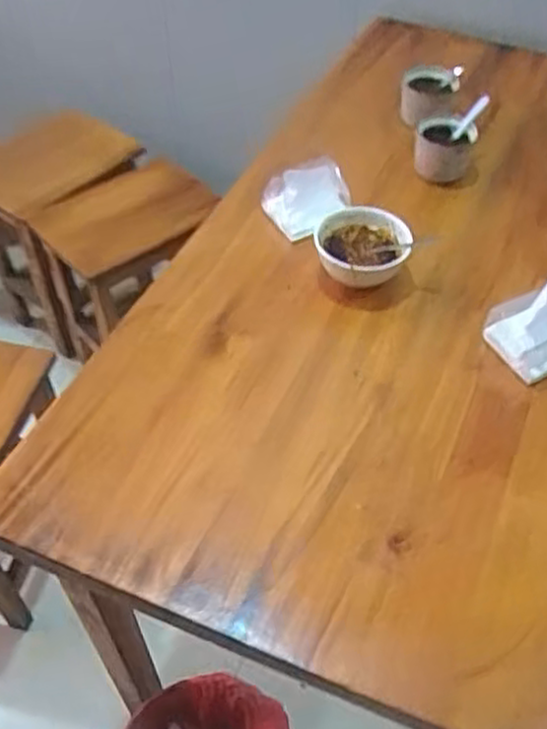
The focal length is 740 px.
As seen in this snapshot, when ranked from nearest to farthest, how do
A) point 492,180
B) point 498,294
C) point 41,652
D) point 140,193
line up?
point 498,294 → point 492,180 → point 41,652 → point 140,193

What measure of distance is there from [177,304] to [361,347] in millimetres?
230

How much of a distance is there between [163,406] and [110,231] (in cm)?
72.5

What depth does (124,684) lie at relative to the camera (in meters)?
1.03

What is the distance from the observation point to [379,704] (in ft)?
1.97

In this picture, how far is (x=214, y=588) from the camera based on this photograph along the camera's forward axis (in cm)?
66.4

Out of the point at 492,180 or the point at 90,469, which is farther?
the point at 492,180

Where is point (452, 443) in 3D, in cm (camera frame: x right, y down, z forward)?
(18.8, 8.3, 76.3)

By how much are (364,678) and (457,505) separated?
7.75 inches

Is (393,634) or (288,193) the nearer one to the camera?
(393,634)

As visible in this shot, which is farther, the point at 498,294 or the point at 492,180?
the point at 492,180

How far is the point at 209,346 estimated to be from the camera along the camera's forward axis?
0.85 metres

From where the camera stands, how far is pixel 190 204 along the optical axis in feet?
4.88

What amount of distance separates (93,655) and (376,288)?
0.90 meters

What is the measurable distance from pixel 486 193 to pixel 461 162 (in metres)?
0.06

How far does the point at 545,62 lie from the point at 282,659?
1183mm

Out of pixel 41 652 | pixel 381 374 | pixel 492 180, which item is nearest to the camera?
pixel 381 374

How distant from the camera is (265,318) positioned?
884 mm

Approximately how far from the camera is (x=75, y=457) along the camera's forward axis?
75.5cm

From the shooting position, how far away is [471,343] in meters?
0.86

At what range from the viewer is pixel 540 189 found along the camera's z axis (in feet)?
3.39

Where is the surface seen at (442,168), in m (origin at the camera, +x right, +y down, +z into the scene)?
(0.236, -0.271, 1.048)

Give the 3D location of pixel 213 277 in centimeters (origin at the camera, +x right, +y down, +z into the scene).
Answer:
(-7.3, -10.6, 93.2)
